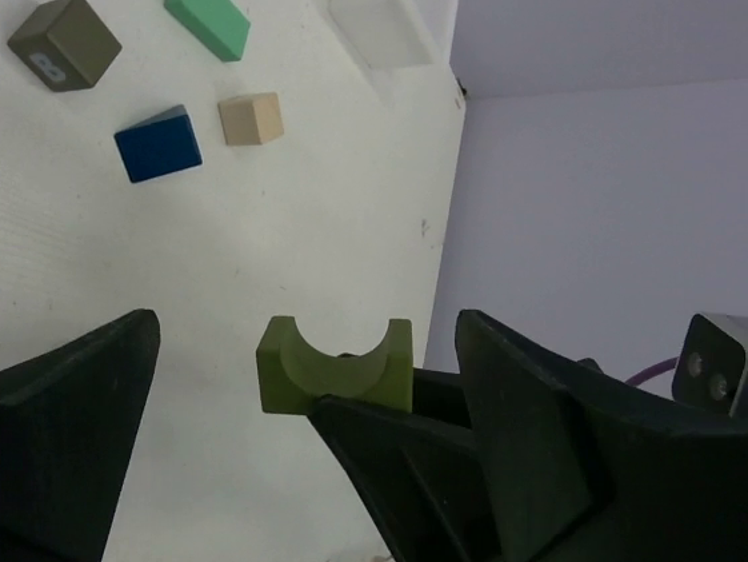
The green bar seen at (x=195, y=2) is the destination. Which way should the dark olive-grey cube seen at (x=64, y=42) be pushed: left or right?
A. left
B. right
B
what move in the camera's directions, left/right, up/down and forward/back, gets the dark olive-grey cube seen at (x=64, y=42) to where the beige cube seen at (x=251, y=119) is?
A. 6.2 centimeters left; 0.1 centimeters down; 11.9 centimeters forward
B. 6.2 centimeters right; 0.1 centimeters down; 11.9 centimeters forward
B
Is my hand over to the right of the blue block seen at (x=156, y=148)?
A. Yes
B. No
A
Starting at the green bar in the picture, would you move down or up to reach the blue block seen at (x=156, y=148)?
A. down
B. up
A
